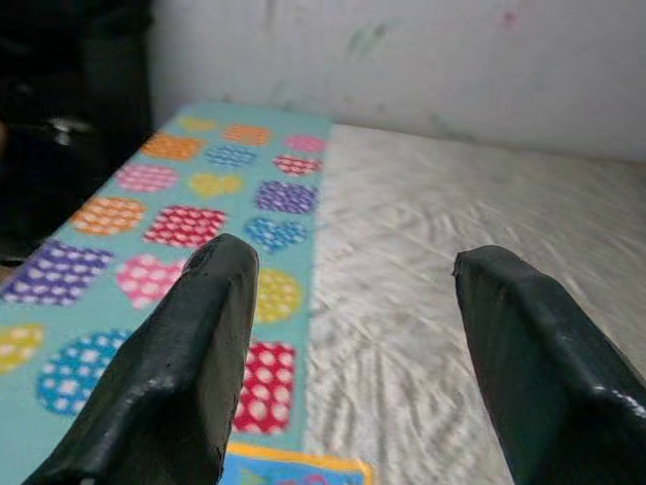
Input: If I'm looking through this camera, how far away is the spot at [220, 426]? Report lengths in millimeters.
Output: 71
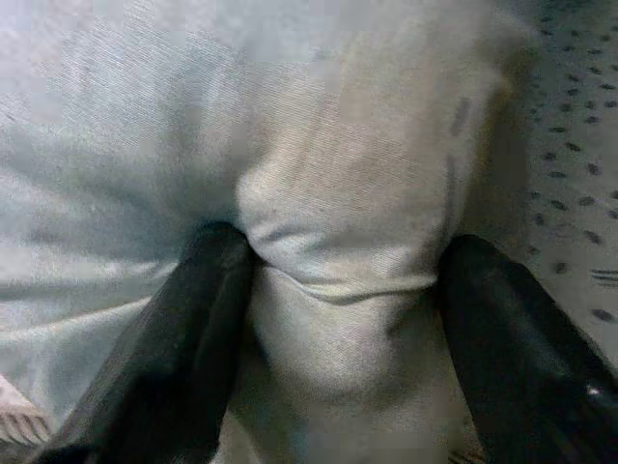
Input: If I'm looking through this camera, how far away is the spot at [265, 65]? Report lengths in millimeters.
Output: 70
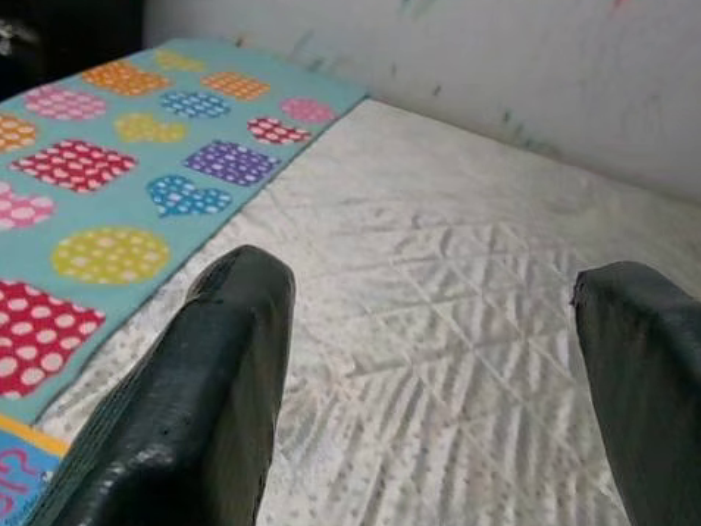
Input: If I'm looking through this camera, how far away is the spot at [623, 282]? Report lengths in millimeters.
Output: 87
